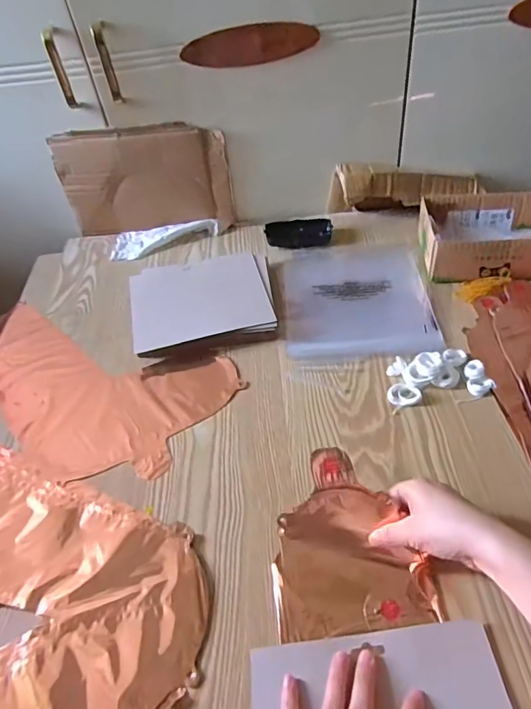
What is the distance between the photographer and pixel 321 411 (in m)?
0.561

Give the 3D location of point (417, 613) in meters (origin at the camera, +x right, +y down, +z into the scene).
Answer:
(0.130, 0.222, 0.408)

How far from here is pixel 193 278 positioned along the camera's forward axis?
2.365 ft

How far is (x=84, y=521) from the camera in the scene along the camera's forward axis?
49.0 cm

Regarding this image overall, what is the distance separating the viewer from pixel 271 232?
2.563ft

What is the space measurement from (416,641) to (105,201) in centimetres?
79.0

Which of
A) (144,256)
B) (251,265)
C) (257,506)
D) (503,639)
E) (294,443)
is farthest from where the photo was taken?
(144,256)

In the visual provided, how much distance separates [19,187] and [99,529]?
889 millimetres

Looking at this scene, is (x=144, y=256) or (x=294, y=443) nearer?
(x=294, y=443)

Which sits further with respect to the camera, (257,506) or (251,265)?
(251,265)

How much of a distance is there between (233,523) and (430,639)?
0.199 meters

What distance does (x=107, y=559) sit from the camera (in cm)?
46.2

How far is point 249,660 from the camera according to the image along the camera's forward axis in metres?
0.398

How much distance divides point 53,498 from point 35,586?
0.090 m

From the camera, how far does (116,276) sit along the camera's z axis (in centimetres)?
77.8

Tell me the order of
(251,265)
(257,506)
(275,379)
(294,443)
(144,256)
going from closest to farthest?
(257,506), (294,443), (275,379), (251,265), (144,256)

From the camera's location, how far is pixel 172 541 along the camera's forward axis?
46.8 cm

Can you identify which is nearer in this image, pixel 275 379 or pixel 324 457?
pixel 324 457

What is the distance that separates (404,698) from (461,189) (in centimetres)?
72.9

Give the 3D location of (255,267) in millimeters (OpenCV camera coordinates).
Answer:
(-16, -134, 722)

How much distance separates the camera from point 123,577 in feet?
1.469

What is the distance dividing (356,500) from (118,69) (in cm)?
66.3

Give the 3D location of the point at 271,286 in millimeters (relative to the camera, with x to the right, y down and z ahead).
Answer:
(9, -103, 718)
